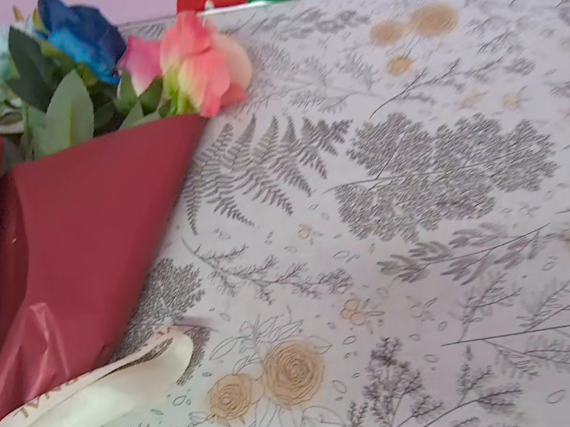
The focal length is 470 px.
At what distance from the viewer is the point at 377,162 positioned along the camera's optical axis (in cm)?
35.1

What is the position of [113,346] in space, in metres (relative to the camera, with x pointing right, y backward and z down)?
(-0.106, -0.293, 0.079)

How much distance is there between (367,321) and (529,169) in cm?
15.2

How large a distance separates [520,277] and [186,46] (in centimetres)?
28.4

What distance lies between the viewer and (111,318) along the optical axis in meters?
0.29

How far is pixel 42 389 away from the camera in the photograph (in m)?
0.26

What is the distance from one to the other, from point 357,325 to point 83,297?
16.9 centimetres

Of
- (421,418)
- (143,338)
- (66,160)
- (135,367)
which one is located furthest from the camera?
(66,160)

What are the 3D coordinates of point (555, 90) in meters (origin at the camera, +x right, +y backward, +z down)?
(0.202, -0.349, -0.084)

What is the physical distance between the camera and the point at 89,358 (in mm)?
279

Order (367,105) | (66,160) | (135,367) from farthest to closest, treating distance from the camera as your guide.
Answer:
(367,105), (66,160), (135,367)

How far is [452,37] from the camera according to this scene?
0.40 m

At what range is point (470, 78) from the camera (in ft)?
1.23

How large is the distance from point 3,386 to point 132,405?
2.65 inches

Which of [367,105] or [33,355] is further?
[367,105]

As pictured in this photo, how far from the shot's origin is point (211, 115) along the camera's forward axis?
383mm

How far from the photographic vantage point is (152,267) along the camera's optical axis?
34.7cm

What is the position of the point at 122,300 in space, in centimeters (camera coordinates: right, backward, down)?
(-10.2, -30.0, 5.3)

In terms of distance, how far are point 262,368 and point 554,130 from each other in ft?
0.84

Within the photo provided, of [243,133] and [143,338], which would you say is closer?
[143,338]

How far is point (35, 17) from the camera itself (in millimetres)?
428

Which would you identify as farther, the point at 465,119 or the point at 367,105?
the point at 367,105

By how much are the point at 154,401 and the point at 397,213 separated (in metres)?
0.20
